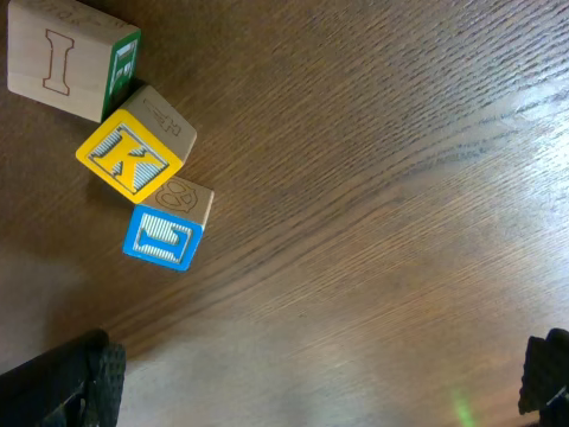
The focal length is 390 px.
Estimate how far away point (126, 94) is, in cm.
15.4
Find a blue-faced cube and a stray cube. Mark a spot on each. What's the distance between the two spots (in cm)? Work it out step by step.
Blue-faced cube: at (168, 221), depth ≈ 16.5 cm
Stray cube: at (74, 45), depth ≈ 12.2 cm
Gap across the image ≈ 6.0 cm
Depth gap = 16.5 - 12.2 = 4.3 cm
Distance = sqrt(gap across the image^2 + depth gap^2) = sqrt(6.0^2 + 4.3^2) = 7.4 cm
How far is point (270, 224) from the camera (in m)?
0.206
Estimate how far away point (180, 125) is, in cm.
16.2
